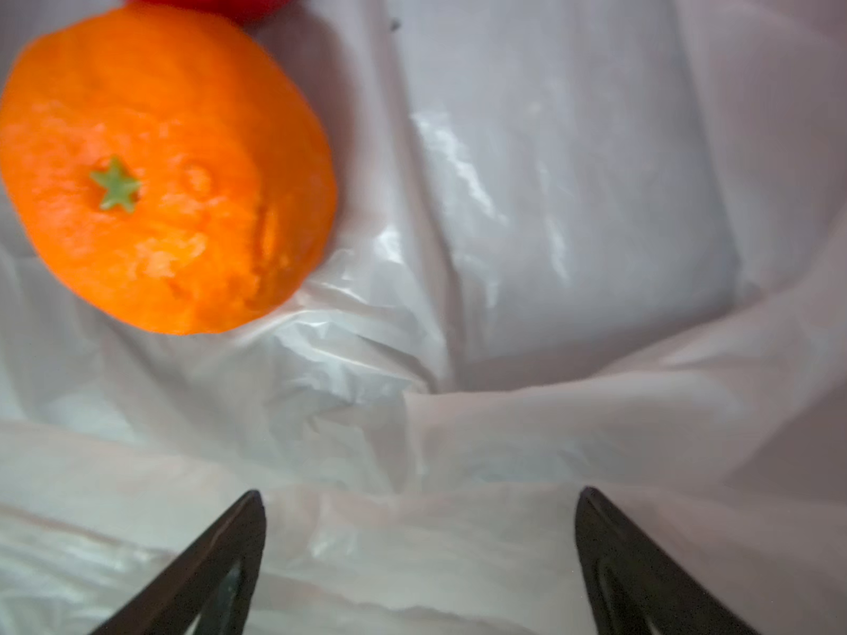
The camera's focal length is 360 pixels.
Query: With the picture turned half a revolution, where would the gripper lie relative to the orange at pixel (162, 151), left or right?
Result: Left
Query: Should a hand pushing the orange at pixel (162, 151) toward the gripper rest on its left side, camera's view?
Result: Yes
